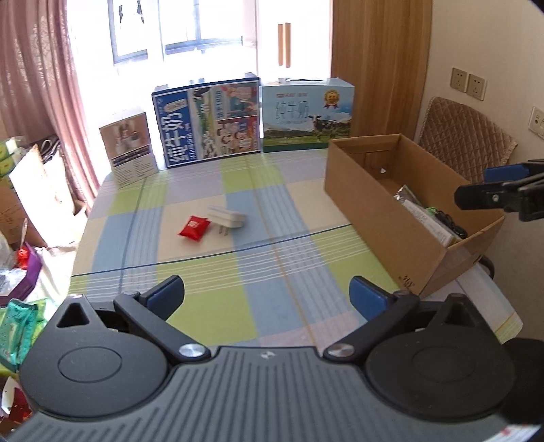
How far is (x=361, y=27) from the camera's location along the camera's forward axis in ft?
2.106

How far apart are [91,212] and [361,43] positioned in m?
0.983

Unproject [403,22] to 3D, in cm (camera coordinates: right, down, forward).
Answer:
(51.7, -73.5, 64.6)

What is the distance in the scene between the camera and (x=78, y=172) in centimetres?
132.0

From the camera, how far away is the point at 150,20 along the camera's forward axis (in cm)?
113.2

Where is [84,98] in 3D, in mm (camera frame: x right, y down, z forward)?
(-1106, -715, 1119)

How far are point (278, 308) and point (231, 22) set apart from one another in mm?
2178

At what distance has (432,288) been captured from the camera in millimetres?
332

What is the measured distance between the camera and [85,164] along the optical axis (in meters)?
1.338

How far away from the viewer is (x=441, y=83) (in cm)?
76.4

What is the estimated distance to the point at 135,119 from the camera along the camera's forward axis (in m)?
0.543

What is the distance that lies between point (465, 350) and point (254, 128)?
699mm

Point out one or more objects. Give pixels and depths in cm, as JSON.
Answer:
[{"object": "cardboard box", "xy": [381, 218], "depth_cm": 39.0}, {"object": "red packet", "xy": [194, 228], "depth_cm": 46.3}, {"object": "long white carton", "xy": [430, 221], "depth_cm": 36.2}, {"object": "white plug adapter", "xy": [226, 218], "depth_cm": 44.8}, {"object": "blue milk carton", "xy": [207, 124], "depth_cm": 63.1}, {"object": "cow-picture milk carton", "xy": [306, 116], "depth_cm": 67.7}]

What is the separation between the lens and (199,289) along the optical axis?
1.281ft

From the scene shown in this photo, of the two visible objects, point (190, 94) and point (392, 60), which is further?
point (392, 60)

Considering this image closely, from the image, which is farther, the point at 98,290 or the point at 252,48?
the point at 252,48

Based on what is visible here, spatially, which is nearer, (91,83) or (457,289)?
(457,289)

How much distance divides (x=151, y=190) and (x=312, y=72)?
71.0cm
